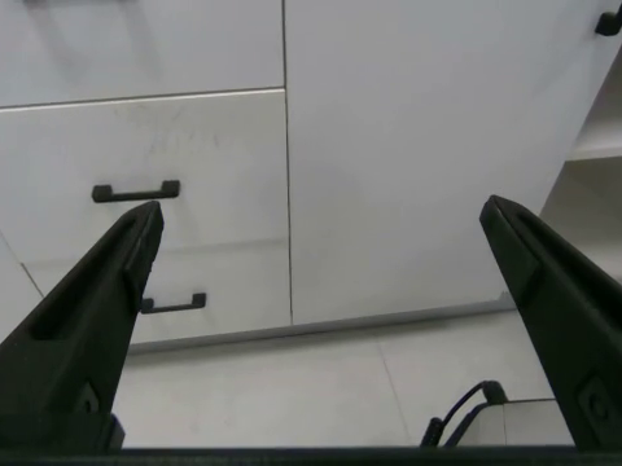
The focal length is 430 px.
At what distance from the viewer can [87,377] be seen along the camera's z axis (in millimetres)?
78

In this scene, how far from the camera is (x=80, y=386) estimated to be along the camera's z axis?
7.6cm

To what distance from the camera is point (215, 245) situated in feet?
1.958

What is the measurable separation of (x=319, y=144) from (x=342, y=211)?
0.369ft

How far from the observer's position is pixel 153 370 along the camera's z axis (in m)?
0.781

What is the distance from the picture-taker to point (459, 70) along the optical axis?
0.491 metres

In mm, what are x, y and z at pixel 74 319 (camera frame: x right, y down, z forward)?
(-49, 18, 85)

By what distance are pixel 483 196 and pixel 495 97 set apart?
0.151 m

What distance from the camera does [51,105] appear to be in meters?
0.441

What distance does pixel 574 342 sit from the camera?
0.092 metres

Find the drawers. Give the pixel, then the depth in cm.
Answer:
(115, 168), 49.6 cm

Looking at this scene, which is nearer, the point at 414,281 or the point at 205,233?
the point at 205,233

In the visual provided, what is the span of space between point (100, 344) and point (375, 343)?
0.800 m

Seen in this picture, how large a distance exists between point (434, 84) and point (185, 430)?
2.141ft

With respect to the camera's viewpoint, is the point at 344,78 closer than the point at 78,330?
No

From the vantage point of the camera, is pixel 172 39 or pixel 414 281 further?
pixel 414 281

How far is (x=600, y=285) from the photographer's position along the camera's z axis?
94 millimetres

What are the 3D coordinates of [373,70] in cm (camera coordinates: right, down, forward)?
(6.7, -17.8, 47.2)
